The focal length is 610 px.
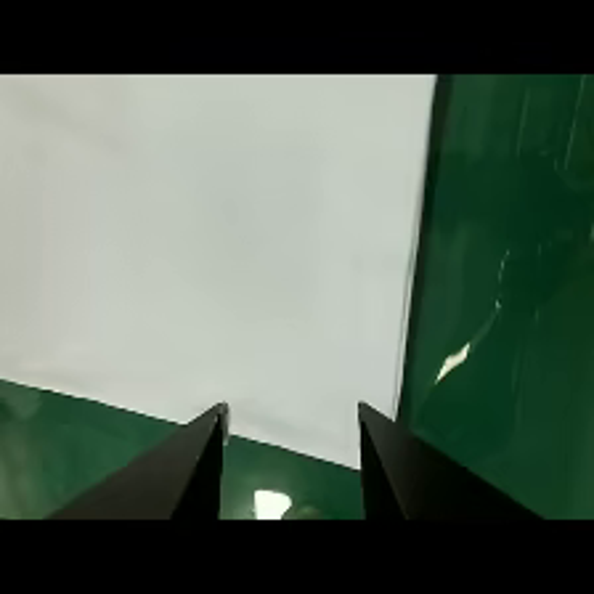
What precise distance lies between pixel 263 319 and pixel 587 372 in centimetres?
15.0

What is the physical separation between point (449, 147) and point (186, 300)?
0.15 m

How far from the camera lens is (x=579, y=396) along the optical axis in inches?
10.83

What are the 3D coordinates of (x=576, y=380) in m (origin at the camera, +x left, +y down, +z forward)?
(-0.142, 0.023, 0.273)

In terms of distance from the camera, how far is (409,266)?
0.28 metres

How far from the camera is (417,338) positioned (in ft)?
0.94

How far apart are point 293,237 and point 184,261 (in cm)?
6.0

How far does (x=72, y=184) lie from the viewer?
0.32 m

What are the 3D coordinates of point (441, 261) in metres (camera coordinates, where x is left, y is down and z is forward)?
(-0.082, -0.031, 0.270)

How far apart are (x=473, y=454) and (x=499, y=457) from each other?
0.01 m

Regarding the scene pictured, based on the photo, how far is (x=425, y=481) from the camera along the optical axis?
0.389ft

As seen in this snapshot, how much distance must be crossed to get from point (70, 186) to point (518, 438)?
0.846ft

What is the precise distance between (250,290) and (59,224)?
0.11 meters

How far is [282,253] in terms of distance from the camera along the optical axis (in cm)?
29.3

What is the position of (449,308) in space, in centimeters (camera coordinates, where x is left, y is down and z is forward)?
(-8.8, -1.0, 27.8)

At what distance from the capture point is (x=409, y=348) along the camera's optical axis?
292 millimetres

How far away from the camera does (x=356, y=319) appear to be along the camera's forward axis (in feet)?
0.96

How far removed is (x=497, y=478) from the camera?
0.994ft
